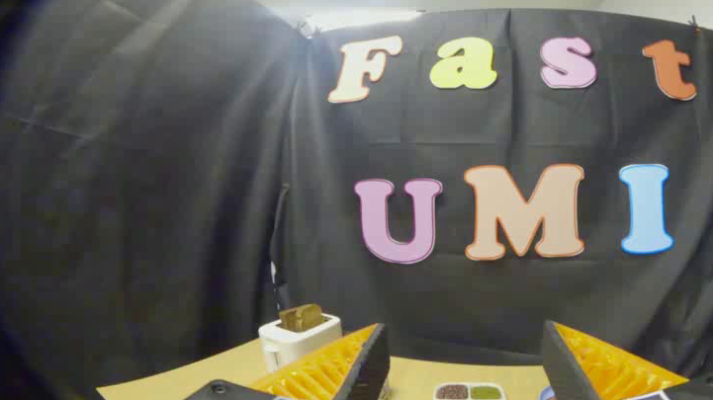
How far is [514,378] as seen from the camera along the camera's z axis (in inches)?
22.54

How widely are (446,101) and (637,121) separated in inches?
24.61

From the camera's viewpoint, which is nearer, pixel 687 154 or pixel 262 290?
pixel 687 154

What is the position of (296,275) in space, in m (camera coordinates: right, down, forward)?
(-0.241, 0.313, 1.185)

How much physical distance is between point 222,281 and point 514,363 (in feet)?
3.161

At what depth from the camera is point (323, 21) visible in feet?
4.536

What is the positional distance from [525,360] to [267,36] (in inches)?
65.33

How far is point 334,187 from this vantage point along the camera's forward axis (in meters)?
1.159

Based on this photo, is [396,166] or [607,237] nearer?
[607,237]

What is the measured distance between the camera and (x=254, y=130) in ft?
3.838

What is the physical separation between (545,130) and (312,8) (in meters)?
1.286

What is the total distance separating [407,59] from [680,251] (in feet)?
3.874

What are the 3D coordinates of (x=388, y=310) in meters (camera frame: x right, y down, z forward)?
(0.082, 0.405, 0.990)

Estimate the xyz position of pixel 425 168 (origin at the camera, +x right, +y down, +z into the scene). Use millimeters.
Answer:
(212, -113, 989)

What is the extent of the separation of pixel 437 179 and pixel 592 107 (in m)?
0.553

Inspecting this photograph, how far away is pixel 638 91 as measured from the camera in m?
0.666

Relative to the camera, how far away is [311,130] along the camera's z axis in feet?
4.086

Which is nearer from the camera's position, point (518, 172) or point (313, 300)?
point (518, 172)

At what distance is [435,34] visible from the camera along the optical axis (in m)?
1.085

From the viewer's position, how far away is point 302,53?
137.9 centimetres

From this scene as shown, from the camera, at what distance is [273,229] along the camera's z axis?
3.978 ft
